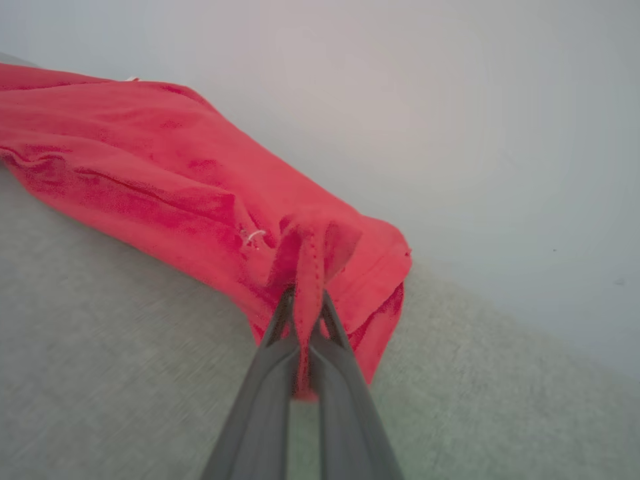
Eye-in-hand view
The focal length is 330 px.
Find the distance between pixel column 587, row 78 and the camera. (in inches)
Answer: 10.1 inches
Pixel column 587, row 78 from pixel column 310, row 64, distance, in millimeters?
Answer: 244 millimeters
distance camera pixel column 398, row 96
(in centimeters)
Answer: 32.6 centimeters
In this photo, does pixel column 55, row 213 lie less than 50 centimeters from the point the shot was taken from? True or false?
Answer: true
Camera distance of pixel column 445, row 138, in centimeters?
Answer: 32.8 centimeters
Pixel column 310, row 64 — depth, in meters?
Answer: 0.347 meters
